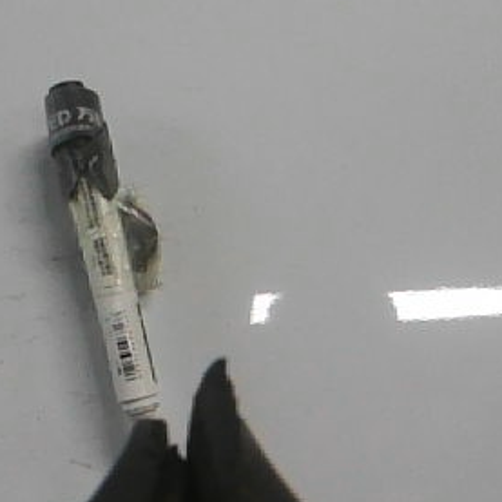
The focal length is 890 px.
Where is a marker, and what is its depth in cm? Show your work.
Position in the image: (77, 129)
Endpoints: (81, 254), (127, 244)
Size in the image = sqrt((127 - 81)**2 + (254 - 244)**2) = 47 px
Actual size ~ 1.6 cm
Depth = focal length * actual size / size in the image = 890 * 1.6 / 47 = 30.3 cm
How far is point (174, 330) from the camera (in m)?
0.33
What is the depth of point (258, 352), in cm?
32.7
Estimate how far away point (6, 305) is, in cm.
32.7
